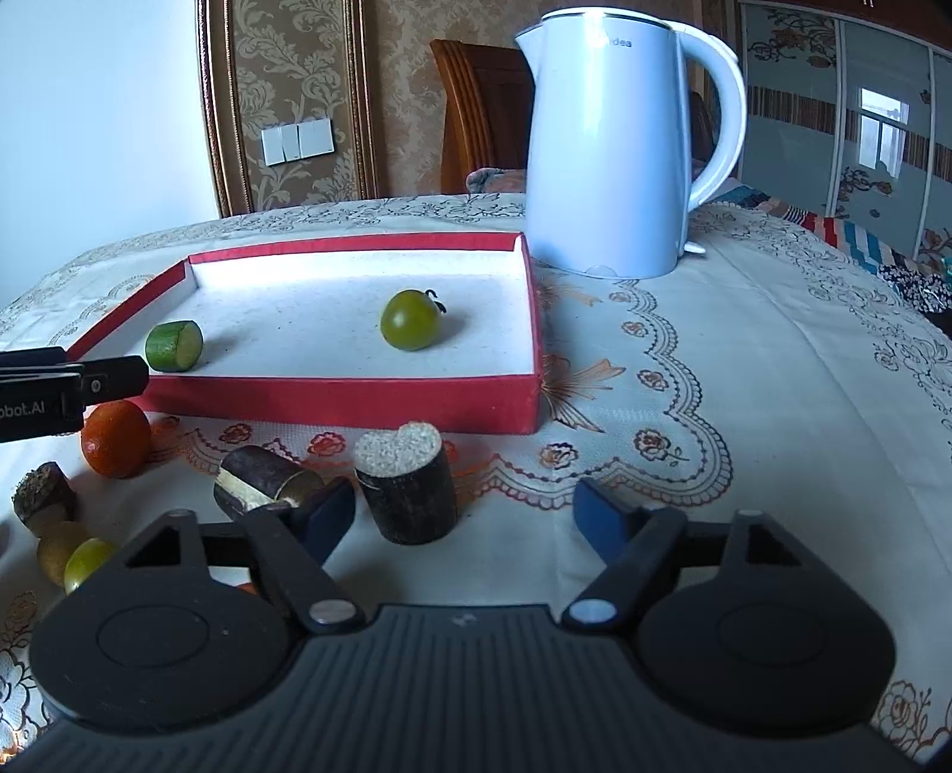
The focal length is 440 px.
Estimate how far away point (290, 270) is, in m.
0.356
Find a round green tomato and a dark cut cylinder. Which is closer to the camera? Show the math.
Round green tomato: pixel (411, 315), depth ≈ 23.9 cm
Dark cut cylinder: pixel (411, 505), depth ≈ 14.4 cm
Compare the depths: 14.4 < 23.9
Closer: dark cut cylinder
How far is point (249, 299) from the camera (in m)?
0.336
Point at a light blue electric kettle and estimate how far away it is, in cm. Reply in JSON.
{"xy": [610, 191], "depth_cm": 31.8}
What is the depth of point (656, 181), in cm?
31.1
